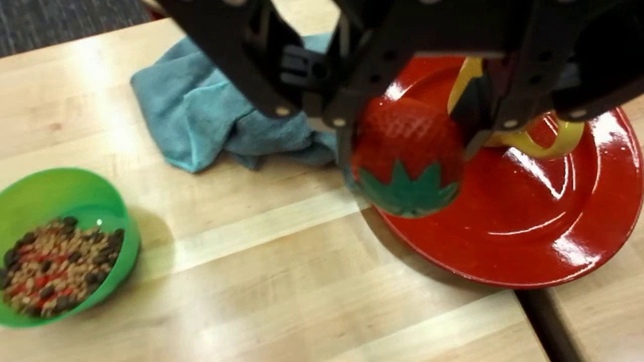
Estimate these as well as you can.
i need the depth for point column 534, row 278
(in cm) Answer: about 29 centimeters
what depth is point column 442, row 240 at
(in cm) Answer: about 31 centimeters
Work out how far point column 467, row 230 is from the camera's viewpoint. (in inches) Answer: about 13 inches
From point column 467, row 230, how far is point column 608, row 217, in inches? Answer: about 5 inches
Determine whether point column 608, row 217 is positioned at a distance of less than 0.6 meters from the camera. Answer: yes
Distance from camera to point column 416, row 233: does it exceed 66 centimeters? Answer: no
